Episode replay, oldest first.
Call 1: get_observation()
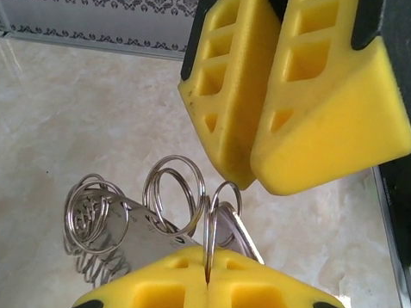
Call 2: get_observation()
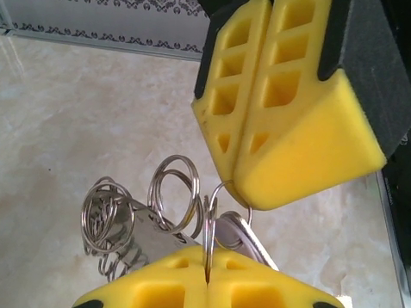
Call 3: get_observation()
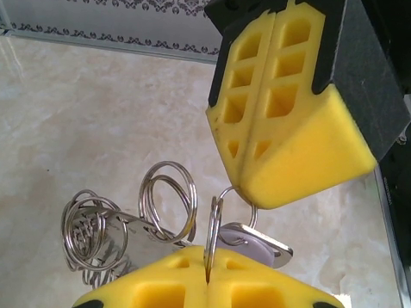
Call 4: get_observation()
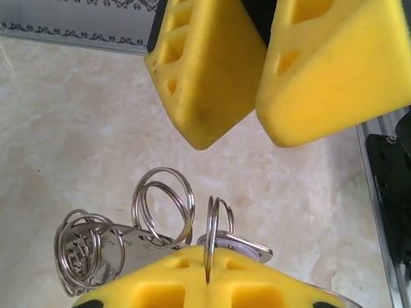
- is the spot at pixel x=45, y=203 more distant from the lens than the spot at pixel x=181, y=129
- yes
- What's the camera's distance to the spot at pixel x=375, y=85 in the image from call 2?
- around 9 cm
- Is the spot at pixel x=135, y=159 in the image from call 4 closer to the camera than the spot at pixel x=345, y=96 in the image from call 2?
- no
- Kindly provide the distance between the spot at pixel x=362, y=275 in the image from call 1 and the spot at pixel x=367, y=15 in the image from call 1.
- around 39 cm
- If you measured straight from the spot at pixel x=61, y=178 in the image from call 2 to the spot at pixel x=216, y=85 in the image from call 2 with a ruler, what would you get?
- around 39 cm
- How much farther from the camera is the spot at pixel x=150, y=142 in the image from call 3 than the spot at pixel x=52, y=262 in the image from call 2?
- 11 cm
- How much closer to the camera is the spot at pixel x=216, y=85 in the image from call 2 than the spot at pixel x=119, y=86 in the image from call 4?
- 45 cm
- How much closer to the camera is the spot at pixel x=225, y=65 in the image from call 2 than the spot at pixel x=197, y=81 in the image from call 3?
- 47 cm
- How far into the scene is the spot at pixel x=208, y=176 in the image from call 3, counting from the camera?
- around 46 cm
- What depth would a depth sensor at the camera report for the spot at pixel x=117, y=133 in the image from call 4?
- around 50 cm
